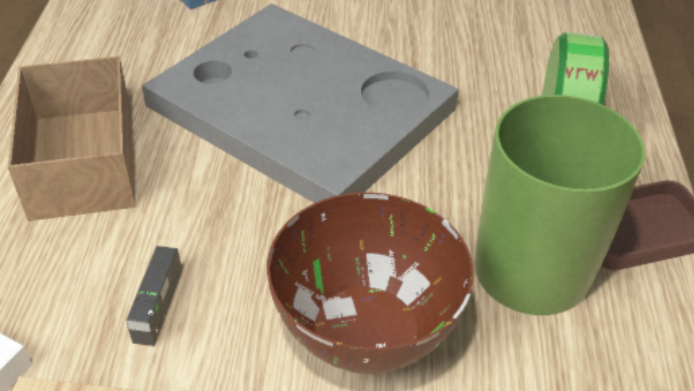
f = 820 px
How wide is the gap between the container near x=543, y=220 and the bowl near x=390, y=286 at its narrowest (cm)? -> 2.4
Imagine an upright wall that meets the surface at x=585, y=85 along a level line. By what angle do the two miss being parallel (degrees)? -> 43
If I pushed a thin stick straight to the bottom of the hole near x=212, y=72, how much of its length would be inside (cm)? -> 1.8
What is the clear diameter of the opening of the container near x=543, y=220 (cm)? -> 8.0
